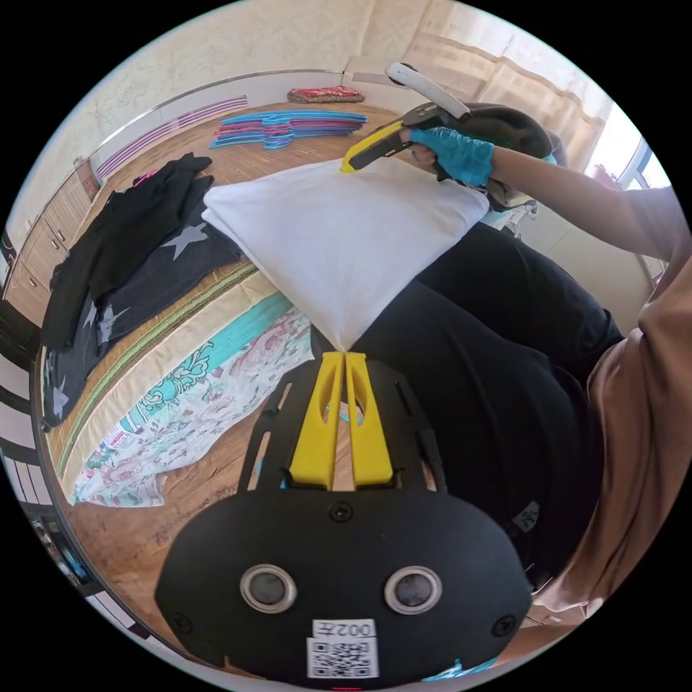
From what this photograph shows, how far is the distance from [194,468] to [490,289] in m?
1.07

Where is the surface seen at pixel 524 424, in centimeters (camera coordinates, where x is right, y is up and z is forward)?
(14.1, -5.8, 12.4)

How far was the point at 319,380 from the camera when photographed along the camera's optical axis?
0.10 m

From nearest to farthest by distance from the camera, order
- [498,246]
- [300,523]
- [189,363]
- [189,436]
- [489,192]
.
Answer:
[300,523] → [189,363] → [498,246] → [189,436] → [489,192]

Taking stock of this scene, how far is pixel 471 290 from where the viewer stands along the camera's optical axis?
28.0 cm

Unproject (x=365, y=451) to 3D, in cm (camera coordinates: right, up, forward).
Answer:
(0.5, -3.6, 6.8)

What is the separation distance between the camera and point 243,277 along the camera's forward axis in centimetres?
20.8

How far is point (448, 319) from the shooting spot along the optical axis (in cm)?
19.3

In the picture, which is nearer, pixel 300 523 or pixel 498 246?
pixel 300 523

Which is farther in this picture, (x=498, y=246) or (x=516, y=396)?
(x=498, y=246)

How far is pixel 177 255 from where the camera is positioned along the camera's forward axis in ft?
0.68

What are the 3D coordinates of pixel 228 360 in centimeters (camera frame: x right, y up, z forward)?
(-15.2, -1.1, 23.1)

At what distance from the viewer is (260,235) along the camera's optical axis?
206 millimetres

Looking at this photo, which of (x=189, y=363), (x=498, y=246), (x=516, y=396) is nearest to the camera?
(x=516, y=396)

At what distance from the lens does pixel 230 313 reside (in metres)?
0.19

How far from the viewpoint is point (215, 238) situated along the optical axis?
22.1cm

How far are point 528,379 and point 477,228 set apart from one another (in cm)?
26.3

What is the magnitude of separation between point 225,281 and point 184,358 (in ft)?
0.32

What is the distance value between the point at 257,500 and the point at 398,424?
0.06 m

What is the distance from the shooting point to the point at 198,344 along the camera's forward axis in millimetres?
182

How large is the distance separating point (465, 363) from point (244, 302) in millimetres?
228

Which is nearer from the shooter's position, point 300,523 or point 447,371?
point 300,523

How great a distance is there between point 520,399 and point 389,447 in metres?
0.15
